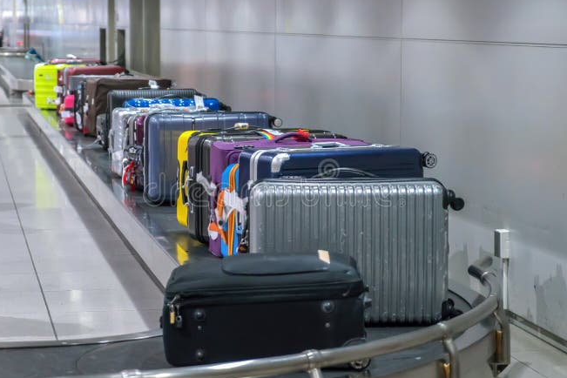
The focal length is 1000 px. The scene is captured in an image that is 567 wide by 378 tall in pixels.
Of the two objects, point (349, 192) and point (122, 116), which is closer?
point (349, 192)

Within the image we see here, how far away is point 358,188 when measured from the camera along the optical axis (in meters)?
3.99

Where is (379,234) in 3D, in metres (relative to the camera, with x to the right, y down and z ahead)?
(0.38, 0.18, 3.99)

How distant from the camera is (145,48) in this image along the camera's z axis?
55.1 ft

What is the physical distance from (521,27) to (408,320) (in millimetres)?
1870

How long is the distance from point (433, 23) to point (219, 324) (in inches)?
129

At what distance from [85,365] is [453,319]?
4.52 ft

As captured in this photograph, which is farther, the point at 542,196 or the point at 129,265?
the point at 129,265

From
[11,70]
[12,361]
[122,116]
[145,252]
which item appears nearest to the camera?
[12,361]

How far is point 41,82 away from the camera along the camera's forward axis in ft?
54.2

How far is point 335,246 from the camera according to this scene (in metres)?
3.97

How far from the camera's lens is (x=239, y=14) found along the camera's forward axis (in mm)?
10608

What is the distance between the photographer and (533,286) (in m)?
5.10

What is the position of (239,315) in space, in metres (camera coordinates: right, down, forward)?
(-0.15, 0.43, 3.39)

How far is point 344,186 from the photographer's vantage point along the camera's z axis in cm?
399

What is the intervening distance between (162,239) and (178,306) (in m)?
2.63

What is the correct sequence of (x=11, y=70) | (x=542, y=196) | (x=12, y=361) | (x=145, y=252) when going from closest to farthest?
(x=12, y=361) → (x=542, y=196) → (x=145, y=252) → (x=11, y=70)

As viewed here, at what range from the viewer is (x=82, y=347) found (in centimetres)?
397

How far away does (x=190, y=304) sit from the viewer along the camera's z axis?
336 cm

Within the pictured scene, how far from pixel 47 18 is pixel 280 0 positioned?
25.4 meters

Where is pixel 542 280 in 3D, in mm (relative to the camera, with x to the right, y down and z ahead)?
(1297, 456, 5008)

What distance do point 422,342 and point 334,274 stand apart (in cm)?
41

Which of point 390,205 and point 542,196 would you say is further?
point 542,196
